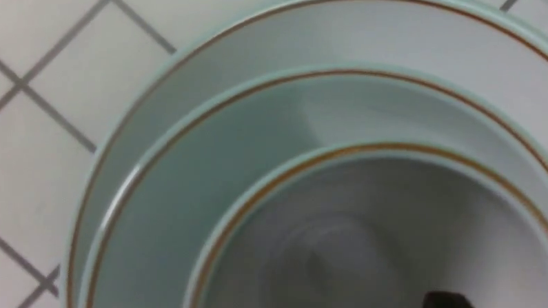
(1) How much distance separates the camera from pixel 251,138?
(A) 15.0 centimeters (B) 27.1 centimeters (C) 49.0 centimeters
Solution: (A) 15.0 centimeters
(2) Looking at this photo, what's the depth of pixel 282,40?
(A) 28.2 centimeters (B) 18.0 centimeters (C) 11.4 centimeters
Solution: (B) 18.0 centimeters
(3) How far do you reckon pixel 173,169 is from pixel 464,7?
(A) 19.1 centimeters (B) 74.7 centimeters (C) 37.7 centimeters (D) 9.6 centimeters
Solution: (D) 9.6 centimeters
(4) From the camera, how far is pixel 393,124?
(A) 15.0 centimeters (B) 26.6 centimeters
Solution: (A) 15.0 centimeters
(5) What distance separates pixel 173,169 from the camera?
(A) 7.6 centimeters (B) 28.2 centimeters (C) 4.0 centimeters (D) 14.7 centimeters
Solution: (D) 14.7 centimeters
